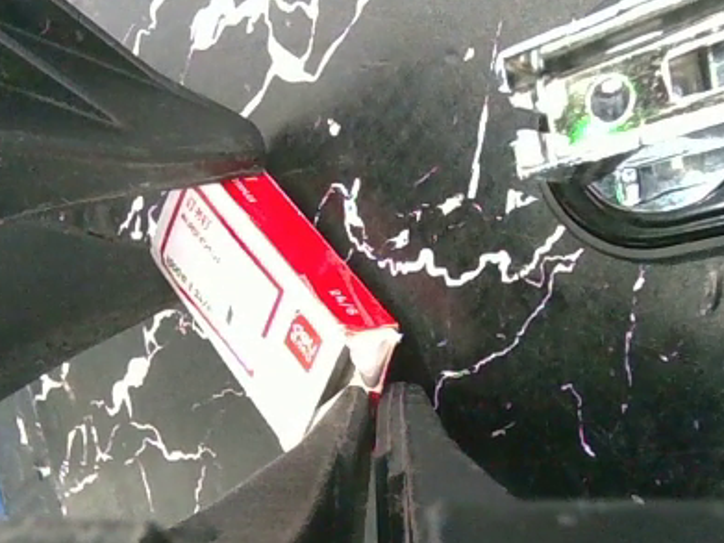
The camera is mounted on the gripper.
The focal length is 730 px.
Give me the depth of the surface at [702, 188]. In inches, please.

3.9

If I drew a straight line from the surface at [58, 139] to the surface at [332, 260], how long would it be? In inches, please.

2.3

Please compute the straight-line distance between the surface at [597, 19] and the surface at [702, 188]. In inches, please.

1.2

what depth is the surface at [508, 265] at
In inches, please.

5.3

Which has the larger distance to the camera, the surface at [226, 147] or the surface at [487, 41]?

surface at [226, 147]

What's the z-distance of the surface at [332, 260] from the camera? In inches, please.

6.3

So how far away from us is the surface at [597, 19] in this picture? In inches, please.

3.3

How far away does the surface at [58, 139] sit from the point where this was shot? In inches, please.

5.1

